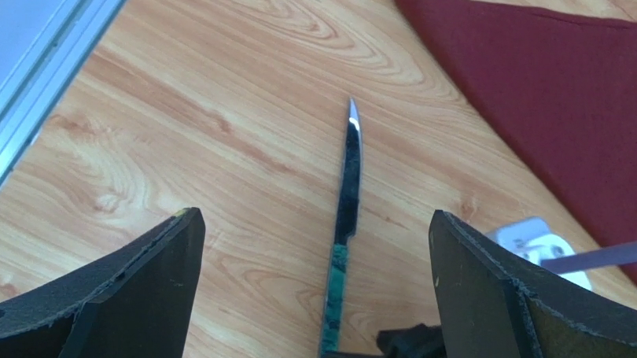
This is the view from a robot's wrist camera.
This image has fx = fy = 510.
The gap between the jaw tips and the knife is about 26.7cm.
